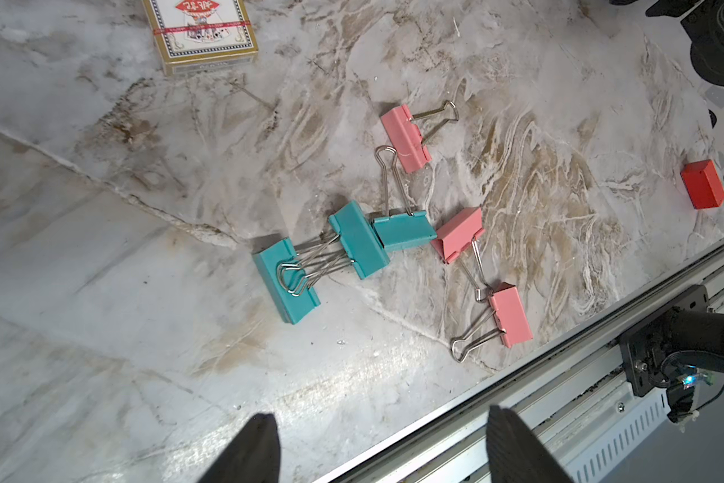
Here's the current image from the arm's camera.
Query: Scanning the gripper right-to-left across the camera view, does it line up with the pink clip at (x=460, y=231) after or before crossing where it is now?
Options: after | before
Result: before
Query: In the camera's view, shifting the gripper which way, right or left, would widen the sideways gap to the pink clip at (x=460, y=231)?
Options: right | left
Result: left
